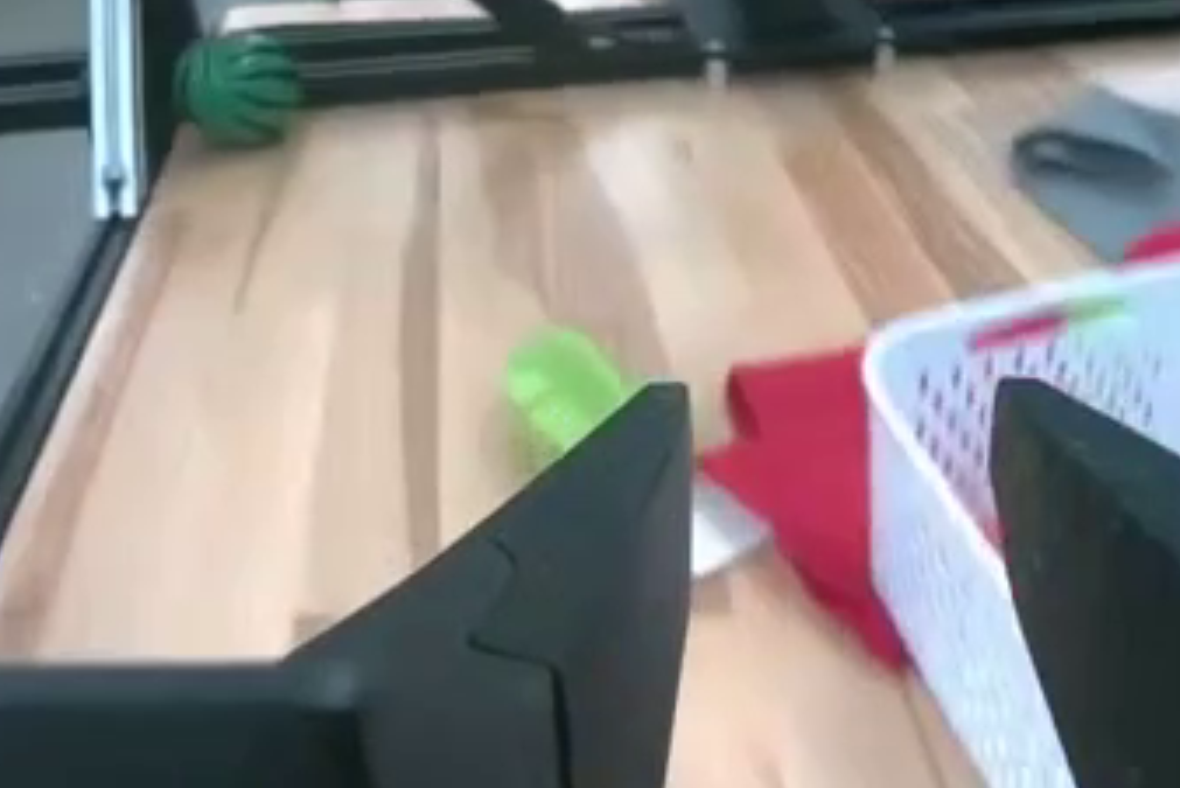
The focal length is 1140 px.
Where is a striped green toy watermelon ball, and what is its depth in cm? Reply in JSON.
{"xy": [236, 68], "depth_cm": 58.7}
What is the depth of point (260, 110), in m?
0.595
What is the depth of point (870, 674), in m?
0.334
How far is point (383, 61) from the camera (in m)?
0.674
